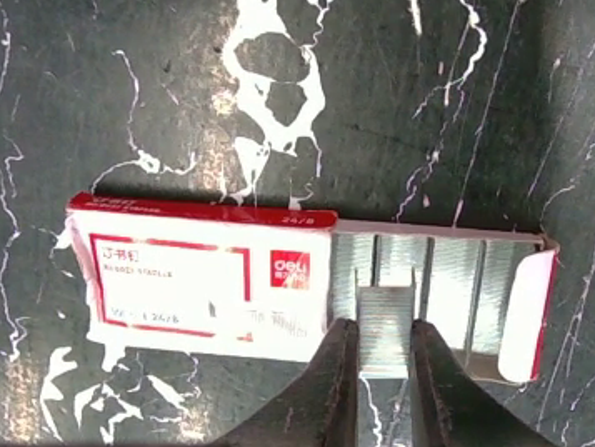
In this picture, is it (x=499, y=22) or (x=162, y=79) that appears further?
(x=162, y=79)

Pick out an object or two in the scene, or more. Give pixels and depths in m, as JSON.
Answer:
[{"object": "red-and-white cardboard box", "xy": [199, 287], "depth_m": 0.172}, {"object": "short silver staple strip", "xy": [387, 314], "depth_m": 0.142}]

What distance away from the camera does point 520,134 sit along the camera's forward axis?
0.497 feet

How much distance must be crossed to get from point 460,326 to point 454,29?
0.245ft

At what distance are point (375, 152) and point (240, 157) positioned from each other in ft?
0.113

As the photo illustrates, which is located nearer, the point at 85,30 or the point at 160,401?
the point at 85,30

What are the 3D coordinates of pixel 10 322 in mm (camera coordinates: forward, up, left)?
(206, -30, 84)

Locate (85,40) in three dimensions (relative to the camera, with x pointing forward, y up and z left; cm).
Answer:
(16.9, 4.4, 5.0)

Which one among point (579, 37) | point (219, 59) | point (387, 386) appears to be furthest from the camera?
point (387, 386)

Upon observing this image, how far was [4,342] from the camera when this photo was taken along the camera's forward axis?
209mm

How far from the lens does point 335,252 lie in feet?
0.532

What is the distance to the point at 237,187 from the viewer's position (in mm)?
173

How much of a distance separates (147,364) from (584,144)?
0.452ft

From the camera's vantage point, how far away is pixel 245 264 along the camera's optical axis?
0.167 m

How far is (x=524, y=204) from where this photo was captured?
0.157 meters

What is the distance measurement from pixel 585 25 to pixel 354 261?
0.077 m

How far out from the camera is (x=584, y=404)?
0.565 ft

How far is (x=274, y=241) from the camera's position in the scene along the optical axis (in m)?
0.163
